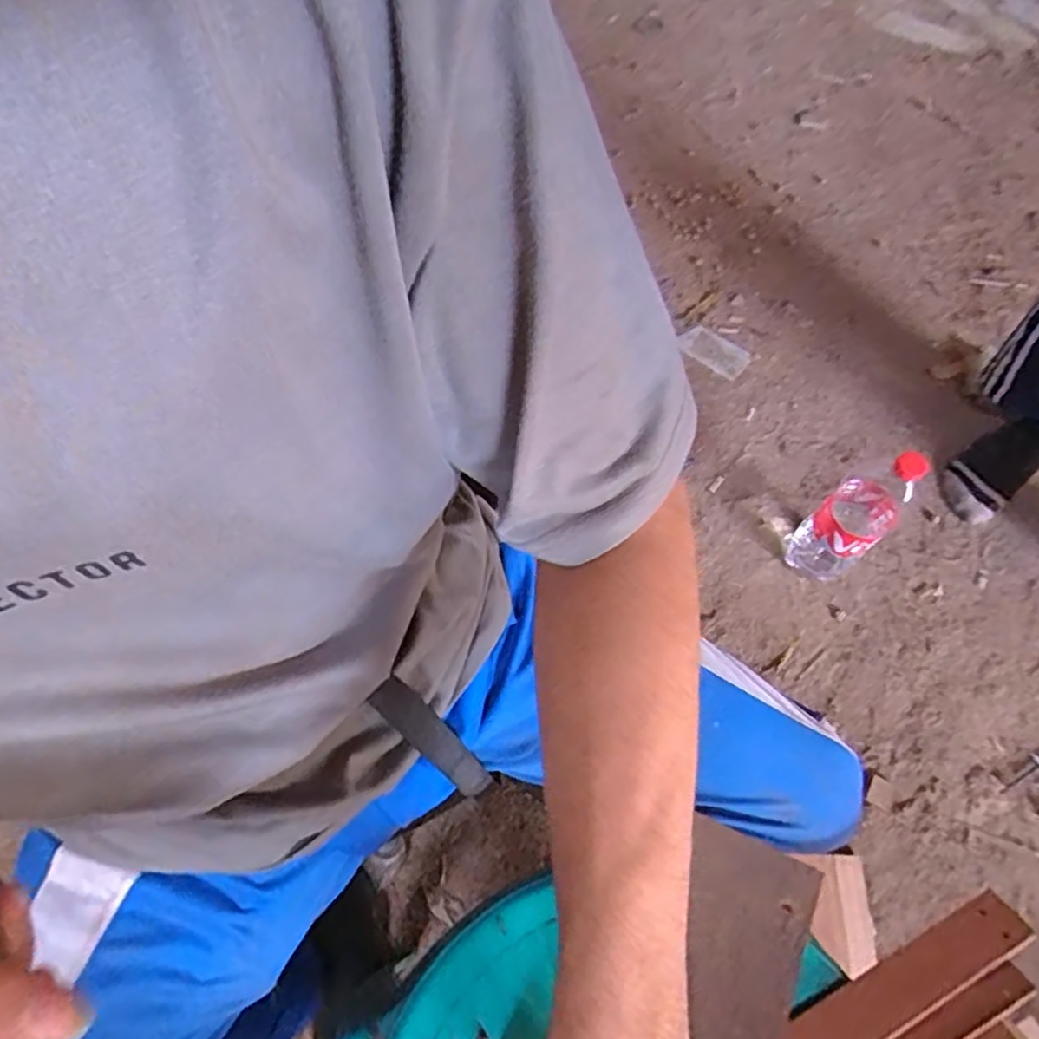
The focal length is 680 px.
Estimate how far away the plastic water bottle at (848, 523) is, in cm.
94.5
